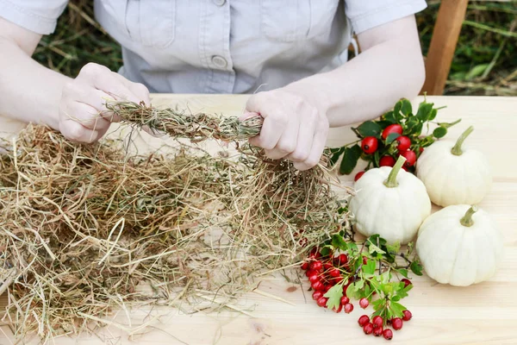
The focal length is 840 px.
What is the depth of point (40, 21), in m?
1.027
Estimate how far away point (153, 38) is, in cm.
102.6
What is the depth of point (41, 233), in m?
0.840
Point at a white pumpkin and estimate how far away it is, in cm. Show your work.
Position in the image: (389, 203)
Endpoints: (355, 191), (427, 216)
Apparent size = sqrt((427 - 355)**2 + (216 - 191)**2) = 76 px
True size ~ 7.8 cm
Distance from the camera = focal length * true size / apparent size = 840 * 7.8 / 76 = 86.2 cm
